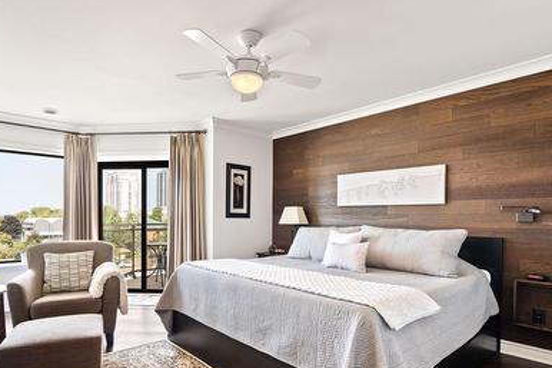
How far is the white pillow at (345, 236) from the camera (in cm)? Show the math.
Edge pixels: (328, 236), (362, 237)
Real span ≈ 34.5 cm
Span in the image = √((362 - 328)² + (237 - 236)²) = 34 px
Focal length ≈ 350 px
Depth = focal length × real span / span in the image = 350 × 34.5 / 34 = 355.1 cm
